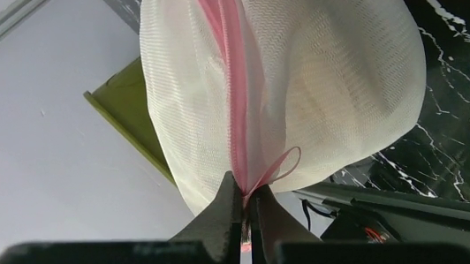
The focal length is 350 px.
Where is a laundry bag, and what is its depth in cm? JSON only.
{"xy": [282, 53], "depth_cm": 12.3}
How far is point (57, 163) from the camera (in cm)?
77.4
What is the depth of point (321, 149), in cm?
15.6
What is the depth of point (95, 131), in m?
0.79
